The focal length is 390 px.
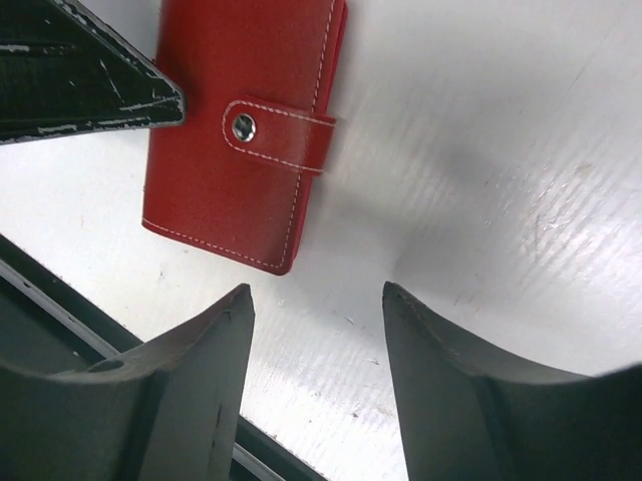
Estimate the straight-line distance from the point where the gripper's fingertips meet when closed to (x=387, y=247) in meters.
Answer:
0.032

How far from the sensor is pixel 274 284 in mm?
176

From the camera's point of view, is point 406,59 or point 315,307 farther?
point 315,307

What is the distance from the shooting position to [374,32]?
14.0cm

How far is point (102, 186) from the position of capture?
200mm

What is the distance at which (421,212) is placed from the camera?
0.147 meters

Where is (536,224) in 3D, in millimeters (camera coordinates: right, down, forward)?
(74, -7, 135)

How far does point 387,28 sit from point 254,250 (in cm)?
9.6

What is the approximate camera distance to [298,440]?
0.621ft

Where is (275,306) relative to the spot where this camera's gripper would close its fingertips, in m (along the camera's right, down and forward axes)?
(-0.020, 0.010, 0.029)

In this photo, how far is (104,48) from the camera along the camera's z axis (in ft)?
0.394

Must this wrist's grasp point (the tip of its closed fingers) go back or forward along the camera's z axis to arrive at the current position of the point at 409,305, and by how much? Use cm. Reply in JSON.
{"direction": "back", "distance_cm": 3.3}

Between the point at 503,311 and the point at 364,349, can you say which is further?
the point at 364,349

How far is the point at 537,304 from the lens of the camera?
5.50 inches

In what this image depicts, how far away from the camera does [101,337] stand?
0.226 m

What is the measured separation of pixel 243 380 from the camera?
0.124 m

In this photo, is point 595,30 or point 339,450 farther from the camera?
point 339,450

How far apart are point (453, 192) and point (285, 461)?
15.4 cm

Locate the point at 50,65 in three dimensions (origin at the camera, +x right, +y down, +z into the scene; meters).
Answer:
(-0.080, -0.053, 0.114)

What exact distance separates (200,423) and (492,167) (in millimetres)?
120

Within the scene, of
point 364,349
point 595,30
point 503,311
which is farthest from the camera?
point 364,349

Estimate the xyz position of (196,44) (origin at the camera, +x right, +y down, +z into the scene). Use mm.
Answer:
(-46, -74, 142)

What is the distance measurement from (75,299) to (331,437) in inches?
6.54

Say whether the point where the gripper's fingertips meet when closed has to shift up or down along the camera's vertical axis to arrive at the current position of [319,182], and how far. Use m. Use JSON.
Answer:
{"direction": "up", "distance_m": 0.043}

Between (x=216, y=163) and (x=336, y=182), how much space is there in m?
0.048

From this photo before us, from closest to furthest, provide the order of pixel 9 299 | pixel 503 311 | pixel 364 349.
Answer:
pixel 503 311 < pixel 364 349 < pixel 9 299

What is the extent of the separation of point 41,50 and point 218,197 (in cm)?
7.0
